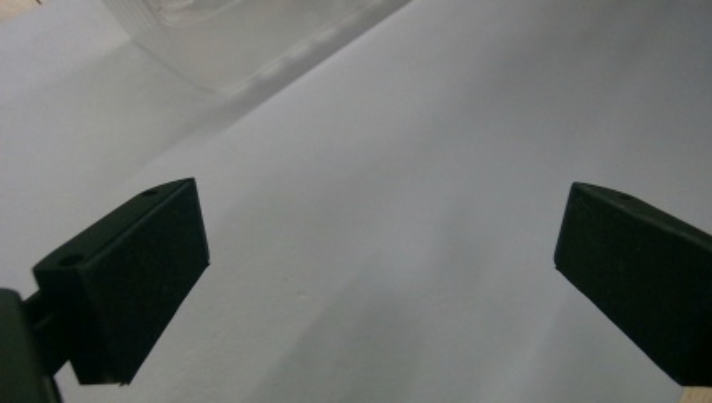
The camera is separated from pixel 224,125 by 21.3 centimeters.
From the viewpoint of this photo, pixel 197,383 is 13.3 centimeters away.
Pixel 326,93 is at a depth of 22.2 centimeters.
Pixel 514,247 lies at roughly 15.4 centimeters from the camera.
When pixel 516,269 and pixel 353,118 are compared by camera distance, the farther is pixel 353,118.
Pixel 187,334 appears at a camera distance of 14.4 centimeters.
